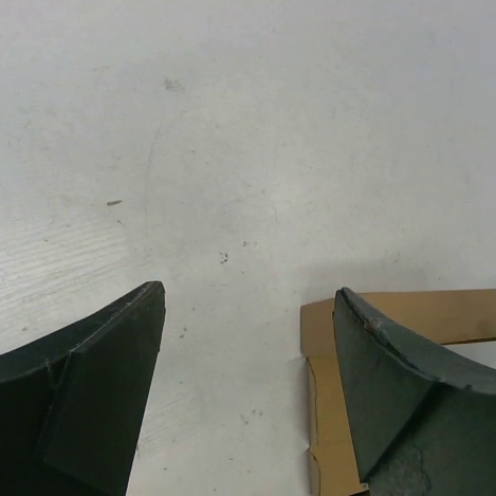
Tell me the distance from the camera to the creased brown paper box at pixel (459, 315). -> 15.0 in.
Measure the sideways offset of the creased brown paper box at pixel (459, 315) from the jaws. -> 7.3 in to the right.
